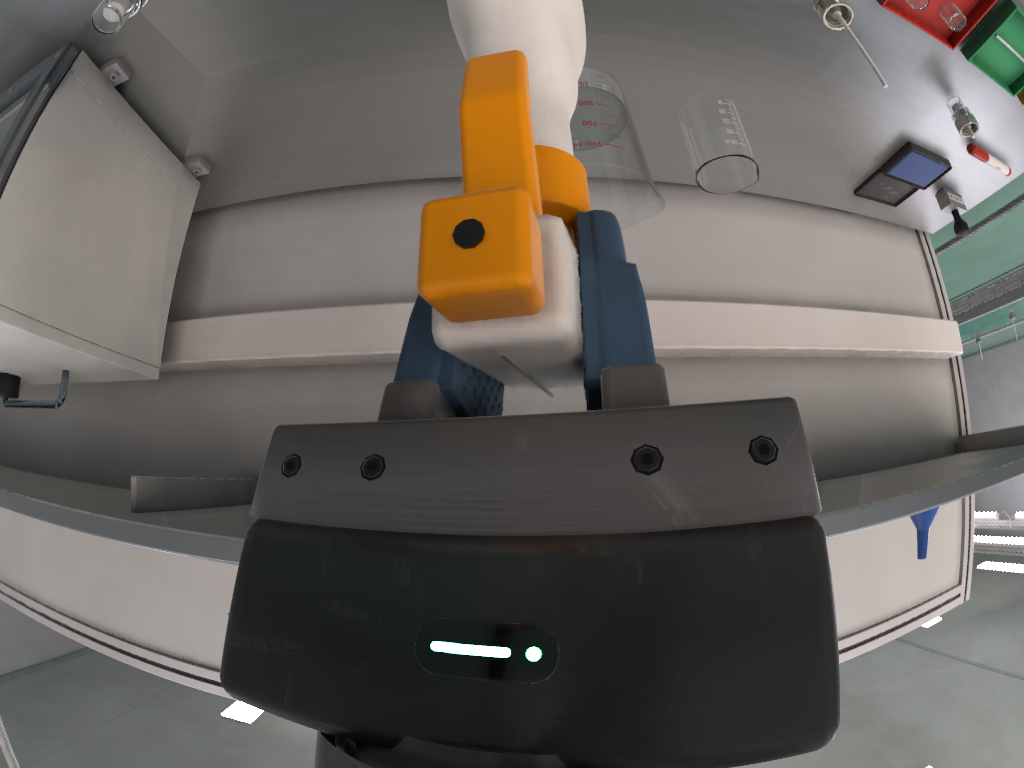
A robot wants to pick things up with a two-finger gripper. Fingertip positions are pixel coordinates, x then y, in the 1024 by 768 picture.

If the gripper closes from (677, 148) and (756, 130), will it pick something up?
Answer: Yes

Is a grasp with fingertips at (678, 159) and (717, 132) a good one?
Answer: No

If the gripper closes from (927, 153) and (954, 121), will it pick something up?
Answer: No

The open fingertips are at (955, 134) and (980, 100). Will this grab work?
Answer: Yes

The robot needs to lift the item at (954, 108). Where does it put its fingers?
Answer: [[947, 125], [977, 108]]

